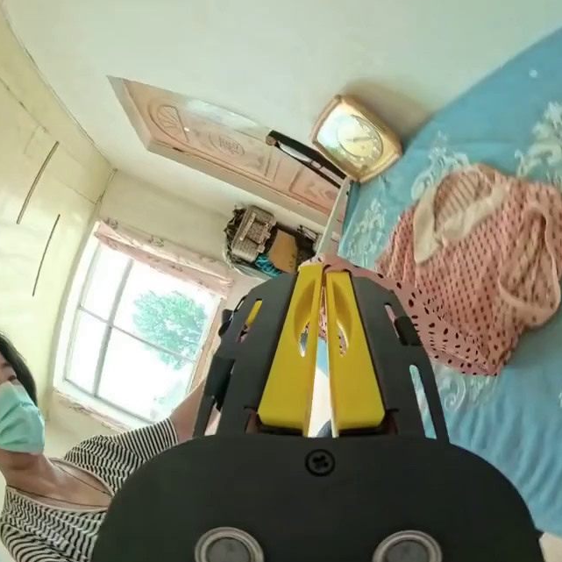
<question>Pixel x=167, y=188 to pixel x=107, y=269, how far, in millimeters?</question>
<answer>~1291 millimeters</answer>
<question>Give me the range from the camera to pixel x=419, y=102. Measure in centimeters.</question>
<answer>~53.9 centimeters</answer>
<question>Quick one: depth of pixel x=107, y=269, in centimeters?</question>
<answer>~276.7 centimeters</answer>
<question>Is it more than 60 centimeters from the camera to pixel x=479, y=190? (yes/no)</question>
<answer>No</answer>
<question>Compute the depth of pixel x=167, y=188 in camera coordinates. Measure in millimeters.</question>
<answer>~2586 millimeters</answer>
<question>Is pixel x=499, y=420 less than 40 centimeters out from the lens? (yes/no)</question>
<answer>Yes</answer>
